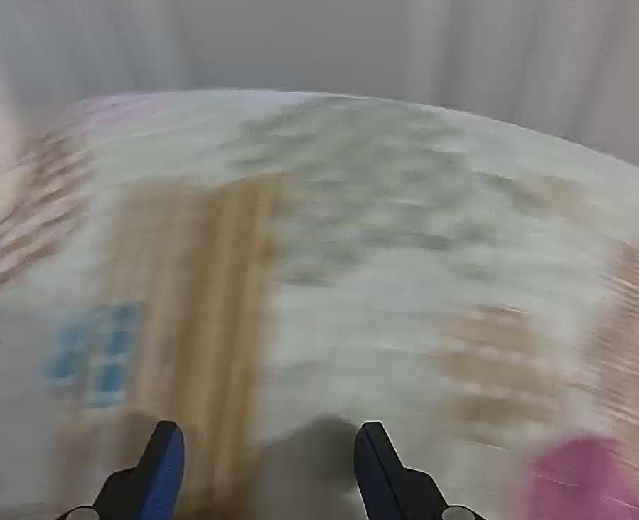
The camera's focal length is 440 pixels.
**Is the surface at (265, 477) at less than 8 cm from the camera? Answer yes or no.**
no

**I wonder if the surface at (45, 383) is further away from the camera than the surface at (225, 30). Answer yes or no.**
no

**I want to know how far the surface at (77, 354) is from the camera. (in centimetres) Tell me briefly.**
About 14.0 cm from the camera.

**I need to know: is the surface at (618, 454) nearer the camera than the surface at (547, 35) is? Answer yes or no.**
yes

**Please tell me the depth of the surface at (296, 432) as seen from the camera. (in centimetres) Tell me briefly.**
About 12.6 cm from the camera.

